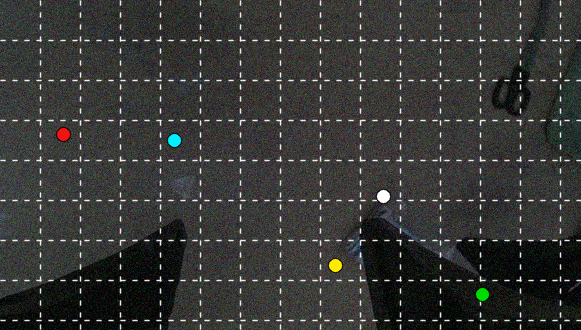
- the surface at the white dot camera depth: 35.9 cm.
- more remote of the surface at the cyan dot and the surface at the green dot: The surface at the cyan dot.
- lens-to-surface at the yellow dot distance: 35.8 cm.
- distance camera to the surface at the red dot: 21.9 cm.
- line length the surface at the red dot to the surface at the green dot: 22.5 cm.
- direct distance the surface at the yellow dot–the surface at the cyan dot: 19.5 cm.
